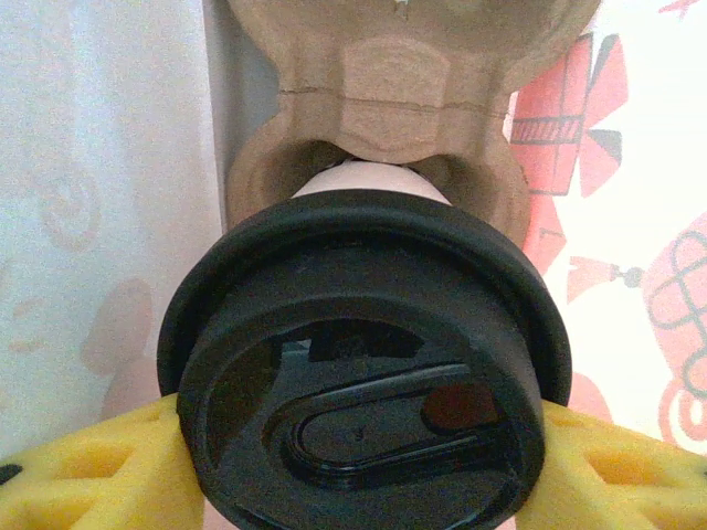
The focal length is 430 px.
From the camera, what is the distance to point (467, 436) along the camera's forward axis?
0.08 m

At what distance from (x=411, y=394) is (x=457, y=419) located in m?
0.01

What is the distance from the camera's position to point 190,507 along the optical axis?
0.268 ft

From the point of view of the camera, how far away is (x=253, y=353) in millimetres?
71

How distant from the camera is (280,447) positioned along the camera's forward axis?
0.256 feet

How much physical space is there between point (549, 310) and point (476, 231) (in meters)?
0.02

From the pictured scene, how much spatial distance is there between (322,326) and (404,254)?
19 millimetres

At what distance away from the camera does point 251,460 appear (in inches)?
3.10

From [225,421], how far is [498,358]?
4.7cm

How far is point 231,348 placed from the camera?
0.07 m

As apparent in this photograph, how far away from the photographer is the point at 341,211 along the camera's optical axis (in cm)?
7.4

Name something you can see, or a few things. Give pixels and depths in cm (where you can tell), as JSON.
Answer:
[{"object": "takeout coffee", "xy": [365, 377], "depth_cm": 7.2}, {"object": "brown pulp cup carrier", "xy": [387, 110]}]

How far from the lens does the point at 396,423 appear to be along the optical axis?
77mm

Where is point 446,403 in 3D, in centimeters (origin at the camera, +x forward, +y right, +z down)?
(7.4, 1.6, 2.4)

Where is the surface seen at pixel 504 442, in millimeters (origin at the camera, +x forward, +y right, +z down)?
(74, 26, 31)
